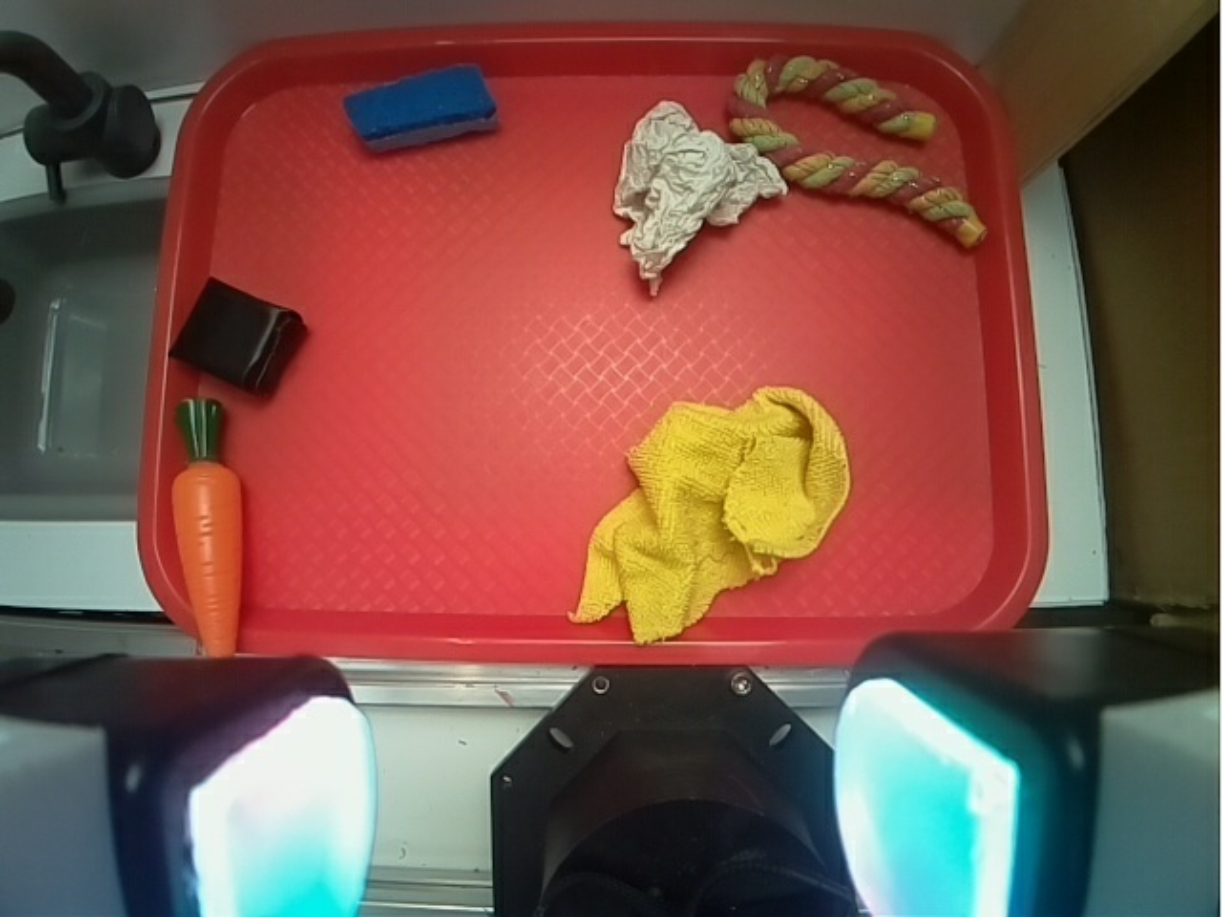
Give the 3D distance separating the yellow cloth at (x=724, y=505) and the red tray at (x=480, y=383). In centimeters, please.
roughly 12.1 centimeters
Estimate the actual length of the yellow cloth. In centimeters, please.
roughly 12.1 centimeters
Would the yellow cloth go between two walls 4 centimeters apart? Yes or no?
no
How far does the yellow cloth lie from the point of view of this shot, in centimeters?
roughly 25.8 centimeters
